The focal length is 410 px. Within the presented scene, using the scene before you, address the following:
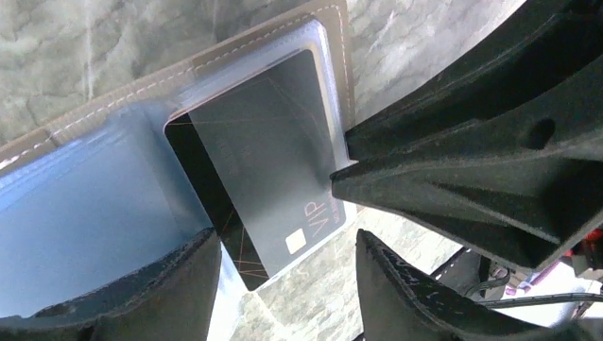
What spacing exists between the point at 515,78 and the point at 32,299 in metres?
0.159

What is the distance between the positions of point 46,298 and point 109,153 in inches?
1.85

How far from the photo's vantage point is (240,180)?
0.462 feet

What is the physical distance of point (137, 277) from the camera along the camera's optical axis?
0.094m

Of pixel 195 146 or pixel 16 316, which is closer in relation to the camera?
pixel 16 316

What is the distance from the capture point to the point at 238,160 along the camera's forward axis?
0.450ft

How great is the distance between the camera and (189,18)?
12.1 centimetres

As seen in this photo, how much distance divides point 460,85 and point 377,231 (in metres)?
0.114

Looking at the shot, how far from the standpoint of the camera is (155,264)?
4.07 inches

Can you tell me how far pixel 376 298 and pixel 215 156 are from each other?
0.067m

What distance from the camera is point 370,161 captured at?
151 mm

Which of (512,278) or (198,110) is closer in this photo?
(198,110)

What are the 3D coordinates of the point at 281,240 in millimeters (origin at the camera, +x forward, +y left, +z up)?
(164, 8, -28)

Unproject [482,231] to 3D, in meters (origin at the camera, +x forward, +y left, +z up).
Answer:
(0.148, -0.067, -0.023)

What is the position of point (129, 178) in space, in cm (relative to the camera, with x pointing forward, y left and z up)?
(12.5, 5.3, -0.2)

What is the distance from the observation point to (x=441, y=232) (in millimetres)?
151

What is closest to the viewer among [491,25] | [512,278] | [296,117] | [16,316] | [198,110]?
[16,316]

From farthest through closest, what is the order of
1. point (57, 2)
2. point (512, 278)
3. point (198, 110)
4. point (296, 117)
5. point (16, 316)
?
point (512, 278), point (296, 117), point (198, 110), point (57, 2), point (16, 316)

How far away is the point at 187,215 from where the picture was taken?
0.458ft

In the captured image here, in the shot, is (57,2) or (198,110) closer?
(57,2)

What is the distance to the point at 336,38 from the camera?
0.156 meters

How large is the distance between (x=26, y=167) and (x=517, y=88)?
14.5cm

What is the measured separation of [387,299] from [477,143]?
55 mm
